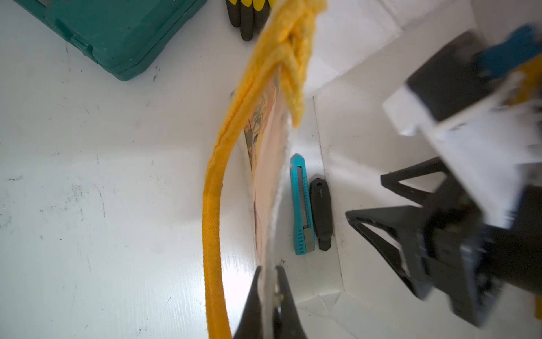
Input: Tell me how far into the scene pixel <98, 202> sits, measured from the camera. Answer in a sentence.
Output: It's 22.7 centimeters away.
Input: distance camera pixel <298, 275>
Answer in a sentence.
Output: It's 29.3 centimeters away.
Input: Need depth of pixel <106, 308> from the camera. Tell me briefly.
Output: Close to 22.4 centimeters.
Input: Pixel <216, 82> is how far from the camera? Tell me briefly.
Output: 27.5 centimeters or so.
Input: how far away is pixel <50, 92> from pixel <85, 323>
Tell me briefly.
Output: About 25.4 centimeters apart.
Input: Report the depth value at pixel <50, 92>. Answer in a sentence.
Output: Pixel <50, 92> sits about 22.0 centimeters away.
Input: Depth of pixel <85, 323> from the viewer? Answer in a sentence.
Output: I'd estimate 21.8 centimeters.
